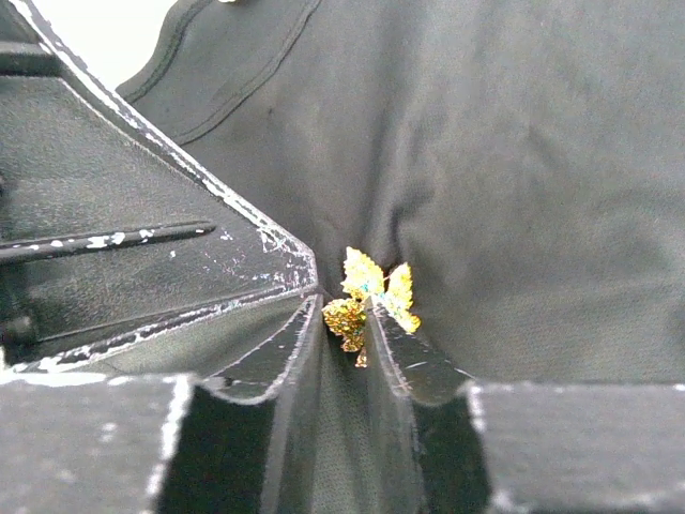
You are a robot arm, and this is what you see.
Give me the range from the camera to the surface at [253, 413]. Looks like 4.4 cm.
Which one is closer up, the surface at [182, 178] or the surface at [489, 31]? It's the surface at [182, 178].
Give me the direct distance from the surface at [182, 178] to the surface at [484, 210]. approx 12.4 cm
Let me know the depth of the surface at [484, 210]. Maybe 18.3 cm.
Relative to the camera, is the surface at [318, 474] nearer than the surface at [211, 194]? Reply YES or NO. NO
Give me the direct distance from the surface at [211, 194] to the surface at [253, 413]. Close to 9.0 cm.
What is the true 3D distance from the surface at [325, 337] to the surface at [489, 31]? About 15.5 cm, straight-line.
